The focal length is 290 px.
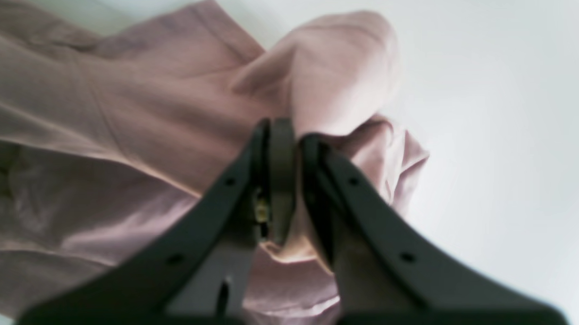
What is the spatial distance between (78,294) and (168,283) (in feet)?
0.048

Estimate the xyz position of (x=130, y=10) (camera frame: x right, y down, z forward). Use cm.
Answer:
(-11.4, -10.9, 20.6)

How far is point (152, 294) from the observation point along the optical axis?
51 millimetres

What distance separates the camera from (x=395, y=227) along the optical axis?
2.64 inches

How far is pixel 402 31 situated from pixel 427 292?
246 mm

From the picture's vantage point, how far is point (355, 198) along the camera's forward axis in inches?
3.02

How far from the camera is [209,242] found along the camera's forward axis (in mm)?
64

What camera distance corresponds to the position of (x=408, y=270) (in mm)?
55

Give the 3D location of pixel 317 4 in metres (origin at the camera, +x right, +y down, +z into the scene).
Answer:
(0.022, -0.125, 0.226)

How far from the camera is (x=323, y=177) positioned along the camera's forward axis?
90mm

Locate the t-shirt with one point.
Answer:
[164, 96]

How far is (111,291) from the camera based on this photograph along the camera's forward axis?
0.051m

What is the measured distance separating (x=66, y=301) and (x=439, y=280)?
64 millimetres

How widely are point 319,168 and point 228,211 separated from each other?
0.110ft

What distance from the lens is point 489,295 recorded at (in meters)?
0.050
